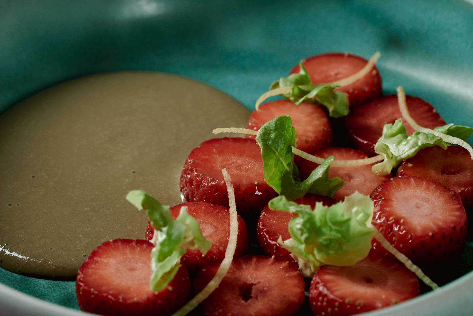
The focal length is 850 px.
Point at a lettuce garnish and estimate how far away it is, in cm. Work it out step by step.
Pixel: (328, 231)
Endpoints: (279, 236), (371, 228)
Size in pixels = sqrt((371 - 279)**2 + (236 - 228)**2) = 92 px
True size ~ 2.3 cm
Depth = focal length * true size / size in pixels = 850 * 2.3 / 92 = 21.2 cm
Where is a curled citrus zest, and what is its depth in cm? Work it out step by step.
Pixel: (304, 153)
Endpoints: (213, 130), (380, 160)
Size in pixels = sqrt((380 - 213)**2 + (160 - 130)**2) = 170 px
True size ~ 5.0 cm
Depth = focal length * true size / size in pixels = 850 * 5.0 / 170 = 25.0 cm
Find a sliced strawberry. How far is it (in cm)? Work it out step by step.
Pixel: (210, 231)
Endpoints: (148, 222), (247, 246)
Size in pixels = sqrt((247 - 148)**2 + (246 - 222)**2) = 102 px
True size ~ 2.7 cm
Depth = focal length * true size / size in pixels = 850 * 2.7 / 102 = 22.5 cm
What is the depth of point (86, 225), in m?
0.25
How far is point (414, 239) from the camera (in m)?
0.22
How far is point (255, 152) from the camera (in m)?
0.25
